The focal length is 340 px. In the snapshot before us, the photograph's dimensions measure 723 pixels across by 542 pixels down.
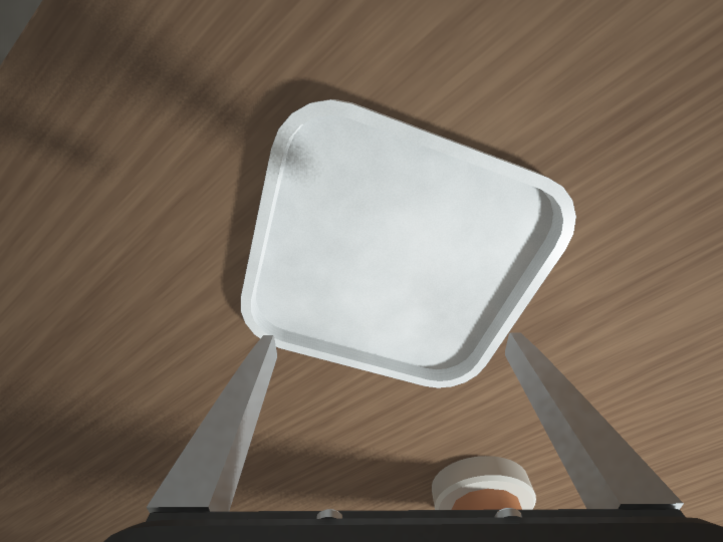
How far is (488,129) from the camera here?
0.177 m

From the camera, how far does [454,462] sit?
308 mm

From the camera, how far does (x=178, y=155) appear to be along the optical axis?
0.608 feet

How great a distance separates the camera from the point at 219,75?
0.167m

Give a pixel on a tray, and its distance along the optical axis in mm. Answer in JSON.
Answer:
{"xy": [396, 245], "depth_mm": 206}

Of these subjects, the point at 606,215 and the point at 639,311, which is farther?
the point at 639,311

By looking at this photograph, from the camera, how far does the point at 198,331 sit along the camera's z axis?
0.794 ft

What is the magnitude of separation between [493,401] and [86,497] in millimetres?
404

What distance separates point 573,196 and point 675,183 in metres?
0.054

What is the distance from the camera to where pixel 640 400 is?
26.9cm

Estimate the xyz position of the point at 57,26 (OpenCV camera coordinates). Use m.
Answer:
(-0.141, -0.113, 0.159)

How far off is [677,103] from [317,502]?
1.345 ft

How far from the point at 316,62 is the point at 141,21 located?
8.2 centimetres

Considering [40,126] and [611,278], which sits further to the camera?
[611,278]

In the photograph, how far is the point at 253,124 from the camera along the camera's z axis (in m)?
0.178

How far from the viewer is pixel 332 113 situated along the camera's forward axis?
0.530 feet

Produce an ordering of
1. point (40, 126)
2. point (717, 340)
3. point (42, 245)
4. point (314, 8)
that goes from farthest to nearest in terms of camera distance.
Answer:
point (717, 340)
point (42, 245)
point (40, 126)
point (314, 8)

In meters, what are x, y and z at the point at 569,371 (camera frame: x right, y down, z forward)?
(0.155, 0.075, 0.256)
